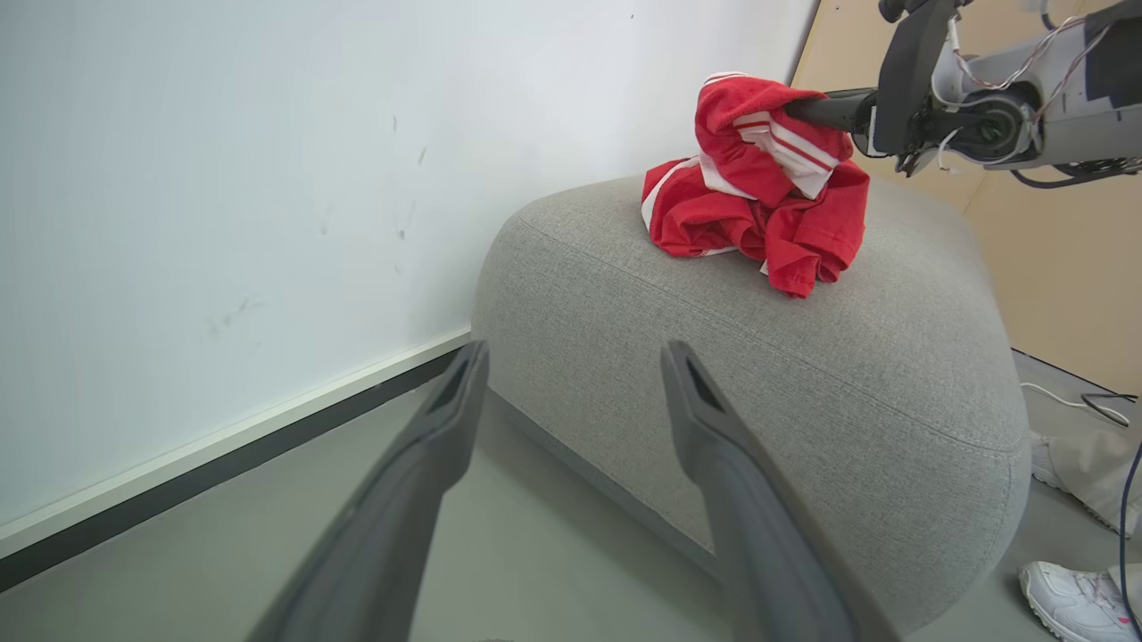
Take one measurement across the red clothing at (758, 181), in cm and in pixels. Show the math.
Real span ≈ 13.3 cm
Edge pixels: (743, 254), (780, 84)
Apparent span = √((780 - 743)² + (254 - 84)²) = 174 px
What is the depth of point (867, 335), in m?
0.348
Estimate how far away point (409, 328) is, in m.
0.603
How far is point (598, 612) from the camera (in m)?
0.457
